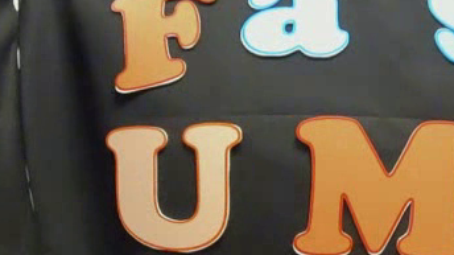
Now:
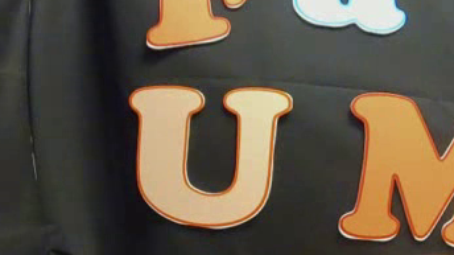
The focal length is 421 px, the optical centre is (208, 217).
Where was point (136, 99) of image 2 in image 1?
[111, 140]
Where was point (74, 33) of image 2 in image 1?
[57, 82]
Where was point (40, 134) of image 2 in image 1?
[35, 173]
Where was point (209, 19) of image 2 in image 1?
[167, 61]
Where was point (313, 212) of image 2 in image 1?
[270, 233]
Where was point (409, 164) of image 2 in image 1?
[357, 183]
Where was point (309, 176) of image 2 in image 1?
[265, 200]
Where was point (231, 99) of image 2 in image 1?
[189, 135]
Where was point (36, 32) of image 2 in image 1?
[25, 83]
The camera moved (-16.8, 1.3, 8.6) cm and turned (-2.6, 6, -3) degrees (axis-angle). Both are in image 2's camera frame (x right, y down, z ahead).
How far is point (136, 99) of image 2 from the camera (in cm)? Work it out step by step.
In image 1: (111, 140)
Lens distortion: too large to triangulate
Depth ≈ 86.0 cm
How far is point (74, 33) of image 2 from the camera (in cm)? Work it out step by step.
In image 1: (57, 82)
Lens distortion: too large to triangulate
Depth ≈ 87.6 cm
